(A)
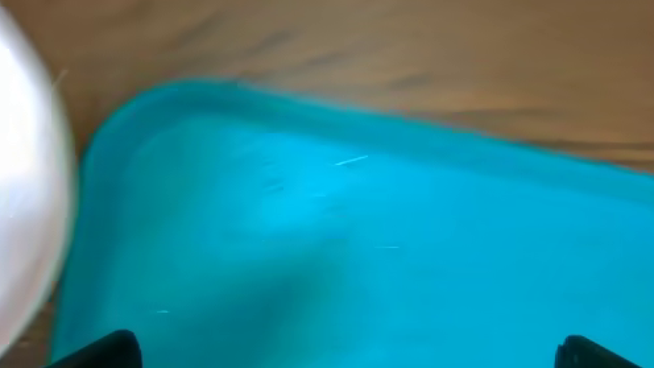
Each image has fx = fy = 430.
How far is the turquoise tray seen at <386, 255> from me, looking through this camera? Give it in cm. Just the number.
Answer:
23
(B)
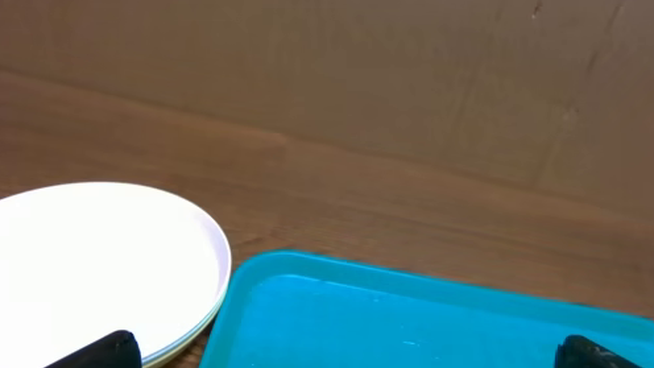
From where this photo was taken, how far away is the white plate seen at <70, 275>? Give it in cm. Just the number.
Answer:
30
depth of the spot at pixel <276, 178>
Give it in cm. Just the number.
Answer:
49
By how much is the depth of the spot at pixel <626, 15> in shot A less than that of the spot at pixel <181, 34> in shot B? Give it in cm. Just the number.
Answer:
27
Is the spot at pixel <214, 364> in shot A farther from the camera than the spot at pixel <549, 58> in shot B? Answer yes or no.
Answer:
no
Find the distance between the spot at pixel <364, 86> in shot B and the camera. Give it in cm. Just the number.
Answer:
57
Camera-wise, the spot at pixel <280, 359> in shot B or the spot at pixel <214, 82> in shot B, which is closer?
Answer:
spot at pixel <280, 359> in shot B
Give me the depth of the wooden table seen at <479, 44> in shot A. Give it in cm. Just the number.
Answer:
25
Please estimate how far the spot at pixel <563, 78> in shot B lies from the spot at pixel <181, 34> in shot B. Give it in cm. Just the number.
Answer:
50
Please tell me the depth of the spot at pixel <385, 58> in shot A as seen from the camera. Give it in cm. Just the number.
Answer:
23
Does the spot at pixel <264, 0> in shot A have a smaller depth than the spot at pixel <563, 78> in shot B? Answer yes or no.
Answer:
yes
